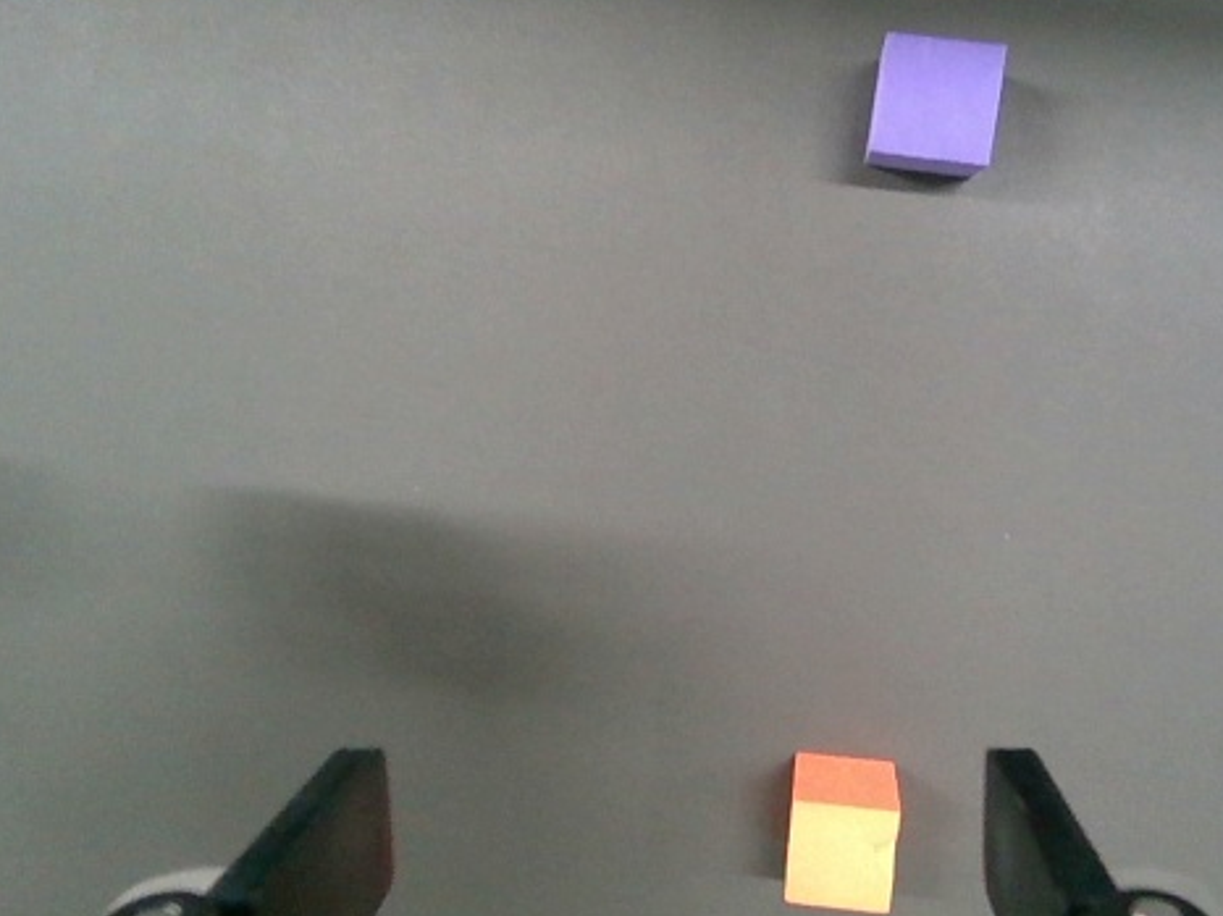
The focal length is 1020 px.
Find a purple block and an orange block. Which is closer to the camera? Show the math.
Purple block: pixel (940, 82), depth ≈ 50.9 cm
Orange block: pixel (846, 801), depth ≈ 57.0 cm
Comparison: 50.9 < 57.0
Closer to the camera: purple block
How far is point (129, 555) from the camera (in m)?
0.65
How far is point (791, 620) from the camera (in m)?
0.61
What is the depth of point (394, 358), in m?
0.61
